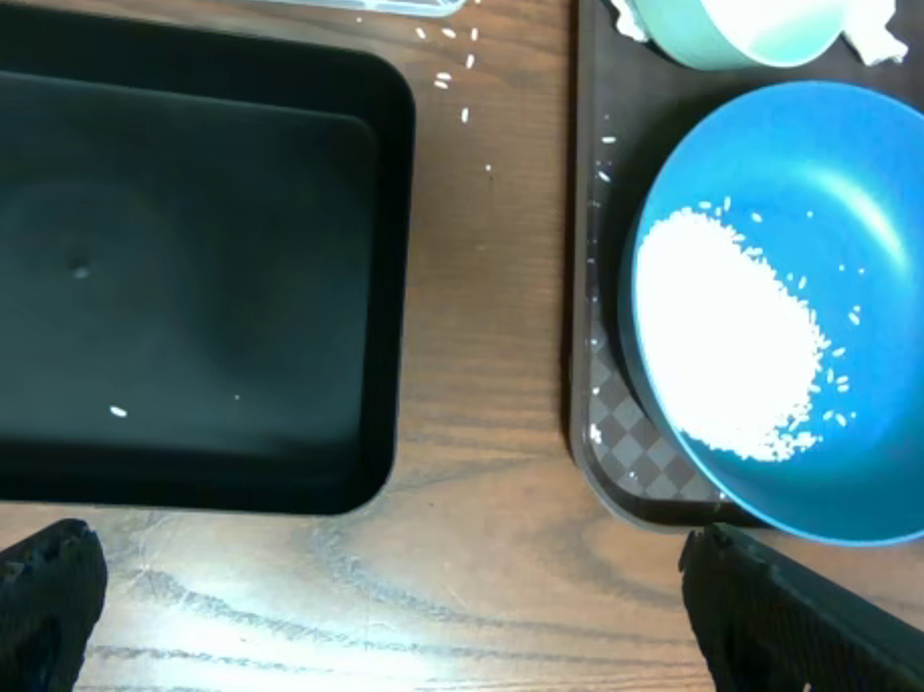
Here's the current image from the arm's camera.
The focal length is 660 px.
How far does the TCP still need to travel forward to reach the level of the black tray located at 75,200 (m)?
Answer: Roughly 0.200 m ahead of the tips.
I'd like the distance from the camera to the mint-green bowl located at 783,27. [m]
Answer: About 0.320 m from the camera.
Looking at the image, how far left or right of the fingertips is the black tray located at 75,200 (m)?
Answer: 0.134 m to the left, roughly.
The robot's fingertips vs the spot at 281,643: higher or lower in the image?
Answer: The robot's fingertips are higher in the image.
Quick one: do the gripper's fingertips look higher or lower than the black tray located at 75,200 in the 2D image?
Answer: In the 2D image, the gripper's fingertips appear lower than the black tray located at 75,200.
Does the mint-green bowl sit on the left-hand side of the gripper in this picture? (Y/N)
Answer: N
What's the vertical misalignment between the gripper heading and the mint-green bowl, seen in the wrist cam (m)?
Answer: That's 0.066 m up, gripper frame.
